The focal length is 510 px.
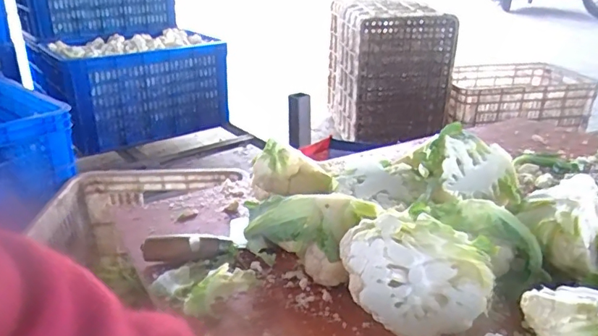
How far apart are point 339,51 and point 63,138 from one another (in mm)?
1121

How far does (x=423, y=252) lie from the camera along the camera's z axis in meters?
0.44

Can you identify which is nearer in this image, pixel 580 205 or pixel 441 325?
pixel 441 325

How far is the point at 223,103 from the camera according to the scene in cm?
162.2

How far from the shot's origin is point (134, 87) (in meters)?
1.44

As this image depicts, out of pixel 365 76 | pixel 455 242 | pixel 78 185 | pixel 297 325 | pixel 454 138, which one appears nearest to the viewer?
pixel 455 242

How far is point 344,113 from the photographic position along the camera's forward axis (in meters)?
1.75

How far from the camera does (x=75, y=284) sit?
256 mm

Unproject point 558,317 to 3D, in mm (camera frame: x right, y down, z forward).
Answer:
(193, 111, 377)

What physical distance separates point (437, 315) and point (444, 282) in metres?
0.03

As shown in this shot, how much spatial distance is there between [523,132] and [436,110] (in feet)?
2.86

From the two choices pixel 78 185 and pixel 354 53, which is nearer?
pixel 78 185

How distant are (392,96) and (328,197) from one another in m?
1.18

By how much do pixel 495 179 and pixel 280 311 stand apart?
0.30 meters

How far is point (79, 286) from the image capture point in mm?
257

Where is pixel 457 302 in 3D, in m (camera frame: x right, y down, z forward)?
(0.135, 0.114, 0.431)

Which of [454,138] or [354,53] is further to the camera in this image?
[354,53]

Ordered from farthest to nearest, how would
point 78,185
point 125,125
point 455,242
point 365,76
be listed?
point 365,76
point 125,125
point 78,185
point 455,242

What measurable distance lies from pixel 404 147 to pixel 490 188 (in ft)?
1.05

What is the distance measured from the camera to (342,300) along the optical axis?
1.667 ft

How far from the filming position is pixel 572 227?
490mm

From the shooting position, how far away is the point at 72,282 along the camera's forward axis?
10.03 inches

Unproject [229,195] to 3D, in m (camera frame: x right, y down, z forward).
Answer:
(-0.099, 0.040, 0.731)
